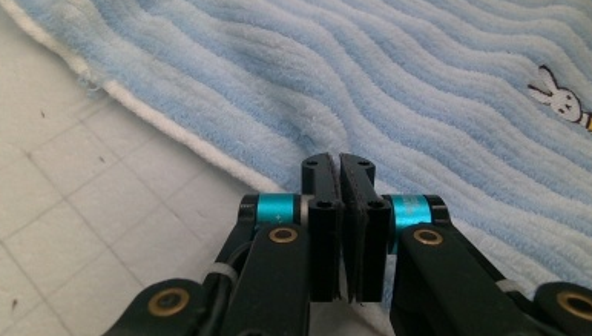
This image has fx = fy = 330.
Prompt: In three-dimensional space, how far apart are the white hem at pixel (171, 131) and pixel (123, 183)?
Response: 0.025 m

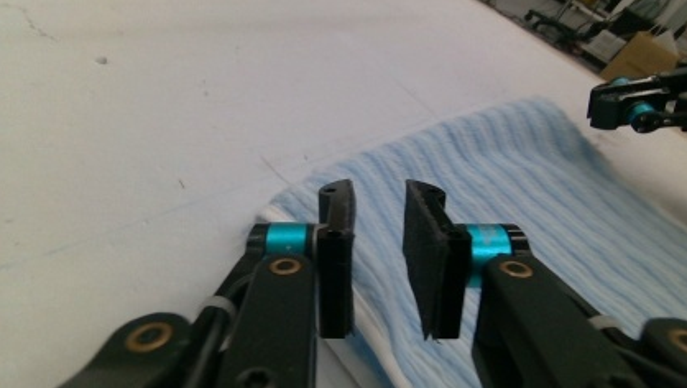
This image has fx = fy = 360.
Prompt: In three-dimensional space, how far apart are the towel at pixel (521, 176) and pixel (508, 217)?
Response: 0.048 m

